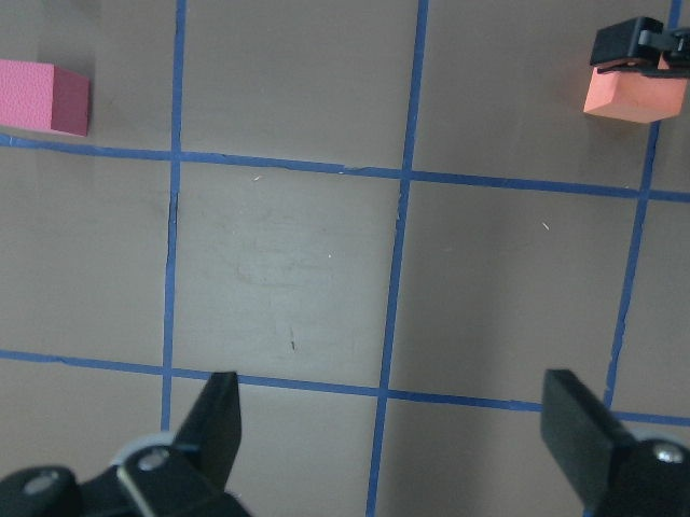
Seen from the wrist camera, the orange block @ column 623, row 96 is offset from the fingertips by 21.6 cm right.
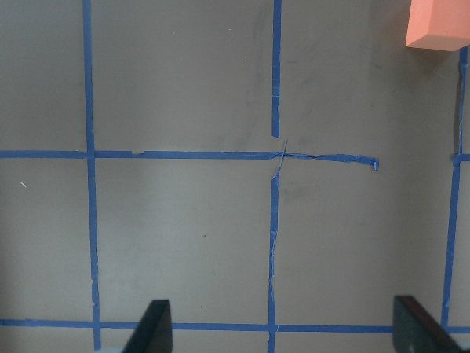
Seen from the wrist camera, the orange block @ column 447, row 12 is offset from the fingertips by 19.8 cm right.
